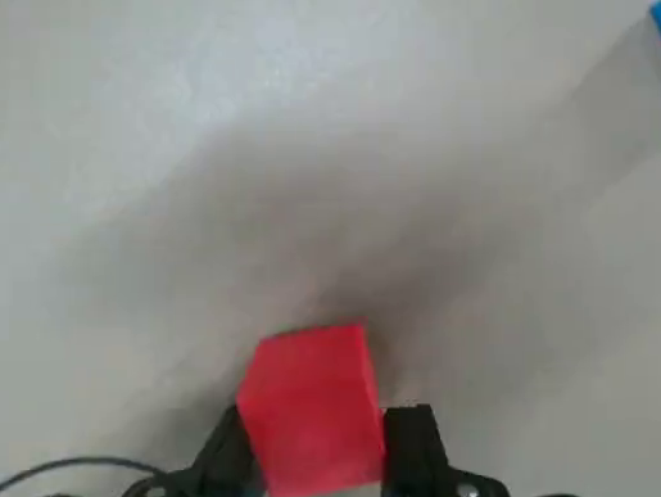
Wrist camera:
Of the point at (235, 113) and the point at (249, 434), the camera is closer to the point at (249, 434).
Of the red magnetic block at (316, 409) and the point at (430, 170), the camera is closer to the red magnetic block at (316, 409).
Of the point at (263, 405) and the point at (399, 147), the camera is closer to the point at (263, 405).
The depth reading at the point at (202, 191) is 15.8 cm.
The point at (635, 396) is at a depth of 17.8 cm.
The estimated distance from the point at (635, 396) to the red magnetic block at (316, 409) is 13.5 cm.
